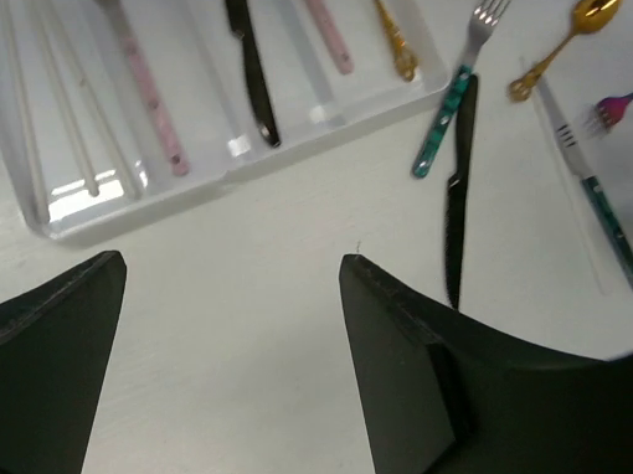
> Hey, quick one: is the teal-handled fork at [453, 107] or the pink-handled fork at [125, 40] closer to the gripper's fingertips?
pink-handled fork
> Out of the tray at [144, 212] and the black knife at [246, 26], which is farther from where the gripper's fingertips are?
black knife
